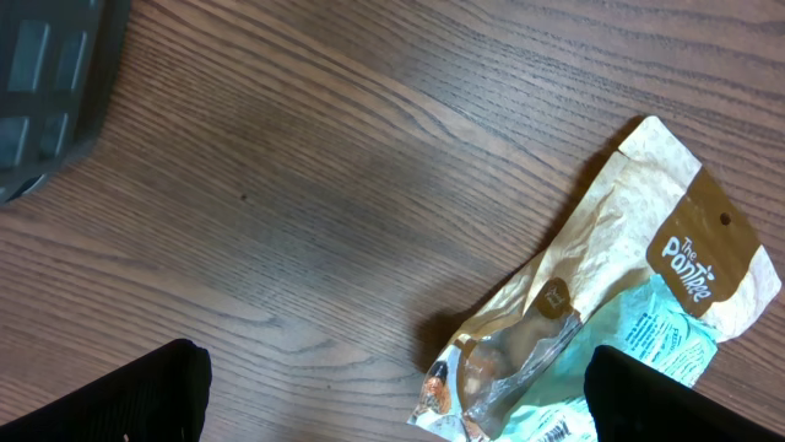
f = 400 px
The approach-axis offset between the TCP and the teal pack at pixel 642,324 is 85 millimetres.
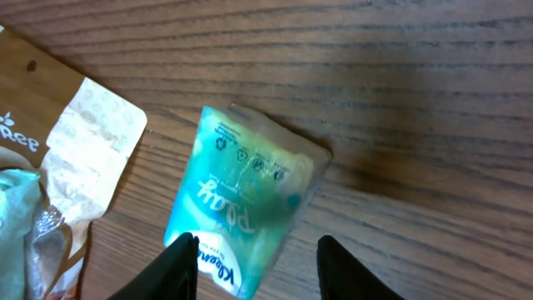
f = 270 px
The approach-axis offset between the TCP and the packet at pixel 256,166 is 14 millimetres.
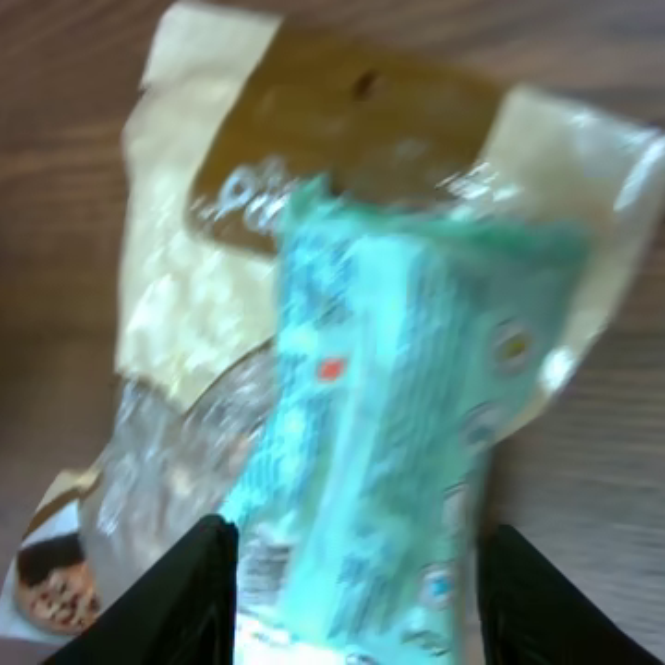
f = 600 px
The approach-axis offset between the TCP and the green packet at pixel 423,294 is 47 millimetres.
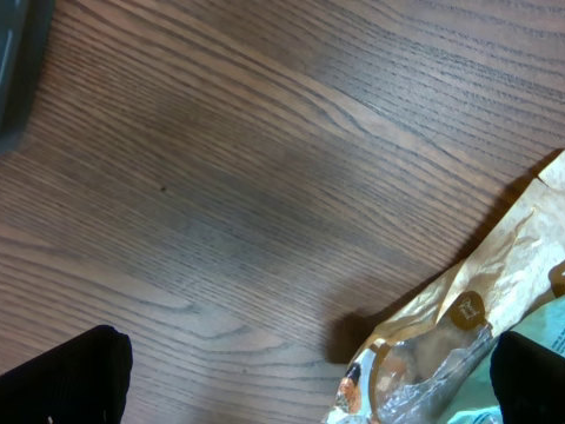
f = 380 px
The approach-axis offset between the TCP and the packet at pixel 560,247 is 122 millimetres.
